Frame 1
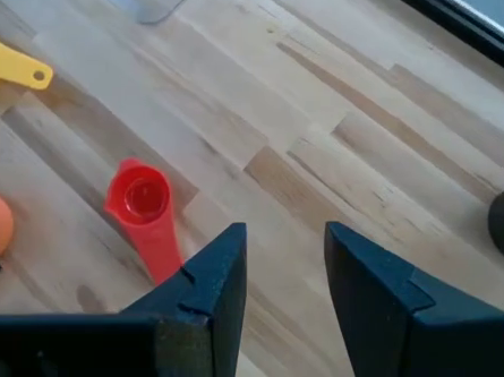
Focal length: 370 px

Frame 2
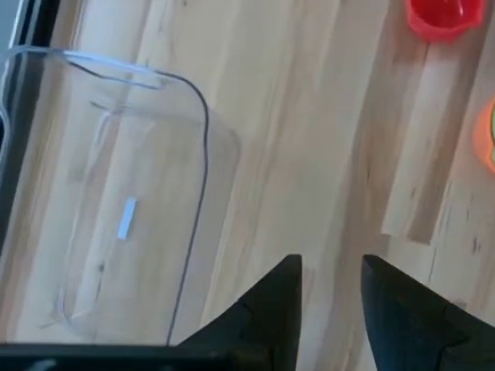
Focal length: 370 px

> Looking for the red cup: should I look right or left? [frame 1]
left
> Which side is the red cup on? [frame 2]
right
